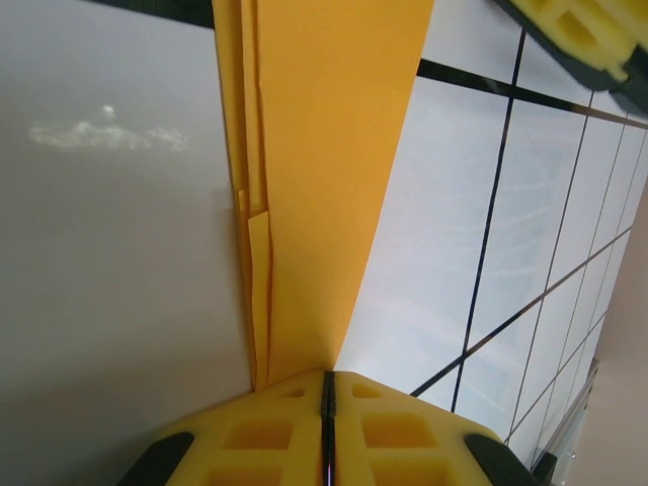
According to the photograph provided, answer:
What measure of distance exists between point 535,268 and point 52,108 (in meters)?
0.211

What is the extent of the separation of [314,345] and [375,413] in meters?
0.022

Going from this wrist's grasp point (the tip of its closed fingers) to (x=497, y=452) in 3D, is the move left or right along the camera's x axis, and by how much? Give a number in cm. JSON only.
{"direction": "right", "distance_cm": 2.4}

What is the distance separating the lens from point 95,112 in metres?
0.049

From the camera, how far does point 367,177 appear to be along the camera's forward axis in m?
0.084

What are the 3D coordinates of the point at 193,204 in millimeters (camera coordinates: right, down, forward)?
(-20, -6, 61)

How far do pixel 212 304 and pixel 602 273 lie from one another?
406 mm

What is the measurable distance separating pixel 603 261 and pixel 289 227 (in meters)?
0.380

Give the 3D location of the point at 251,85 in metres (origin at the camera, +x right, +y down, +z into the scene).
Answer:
(-0.011, -0.024, 0.061)

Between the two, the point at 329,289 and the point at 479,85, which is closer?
the point at 329,289

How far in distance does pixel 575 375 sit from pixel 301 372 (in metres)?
0.434

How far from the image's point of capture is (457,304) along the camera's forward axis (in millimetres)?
143

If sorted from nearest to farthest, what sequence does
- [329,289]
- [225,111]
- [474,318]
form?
[225,111] < [329,289] < [474,318]

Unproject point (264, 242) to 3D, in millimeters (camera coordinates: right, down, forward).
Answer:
(-10, 0, 70)

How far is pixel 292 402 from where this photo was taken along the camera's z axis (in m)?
0.074

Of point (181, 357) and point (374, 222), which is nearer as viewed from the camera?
point (181, 357)

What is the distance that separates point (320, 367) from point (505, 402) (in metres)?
0.185

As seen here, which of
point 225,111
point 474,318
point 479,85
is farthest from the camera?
point 474,318

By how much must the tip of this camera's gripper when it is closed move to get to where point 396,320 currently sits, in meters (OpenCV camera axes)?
(0.020, -0.013, 0.021)

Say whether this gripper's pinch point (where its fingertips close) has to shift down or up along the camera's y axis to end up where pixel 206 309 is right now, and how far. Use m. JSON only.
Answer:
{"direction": "up", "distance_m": 0.023}

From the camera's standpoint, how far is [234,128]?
0.203ft

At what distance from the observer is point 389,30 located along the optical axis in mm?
77

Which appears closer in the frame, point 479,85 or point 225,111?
point 225,111

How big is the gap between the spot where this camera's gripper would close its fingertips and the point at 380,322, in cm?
2.5

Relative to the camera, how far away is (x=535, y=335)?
0.782 ft

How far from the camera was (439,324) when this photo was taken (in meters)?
0.137

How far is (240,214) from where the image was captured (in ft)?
0.217
